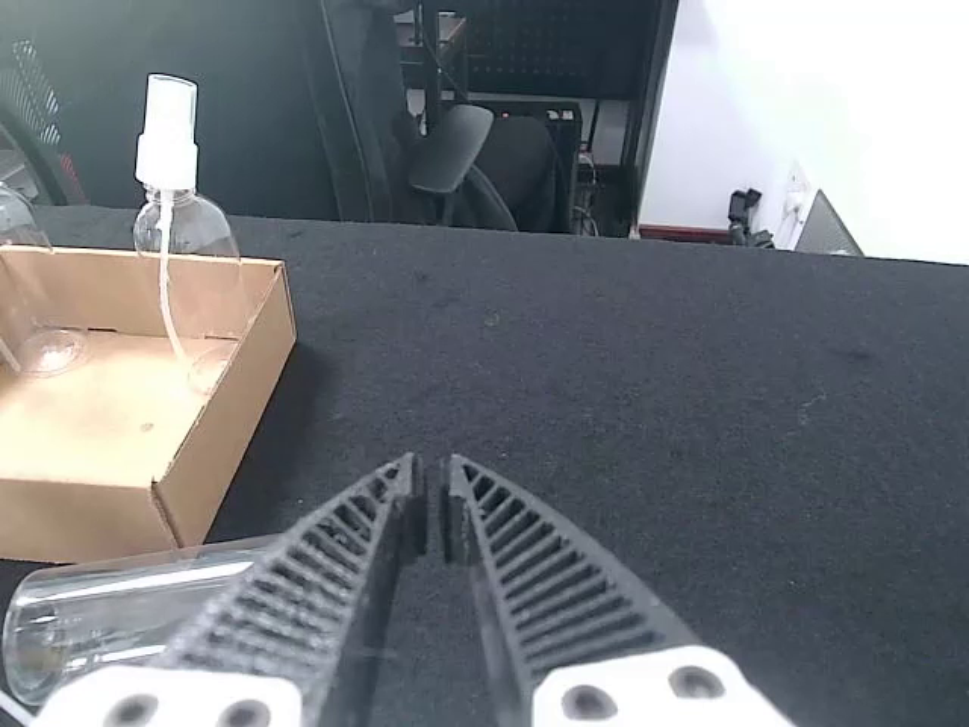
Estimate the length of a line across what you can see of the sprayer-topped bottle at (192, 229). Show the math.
Real size ≈ 4.0 cm
Opposite edges: (134, 245), (225, 221)
Size in pixels = √((225 - 134)² + (245 - 221)²) = 94 px
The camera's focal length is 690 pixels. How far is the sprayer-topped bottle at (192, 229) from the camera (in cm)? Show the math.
Distance from the camera = focal length × real size / size in pixels = 690 × 4.0 / 94 = 29.4 cm
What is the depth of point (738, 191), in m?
1.57
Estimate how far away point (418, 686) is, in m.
0.23
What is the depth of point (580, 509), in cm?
28.1
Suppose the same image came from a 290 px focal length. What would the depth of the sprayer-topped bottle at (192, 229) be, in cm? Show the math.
Distance from the camera = focal length × real size / size in pixels = 290 × 4.0 / 94 = 12.3 cm
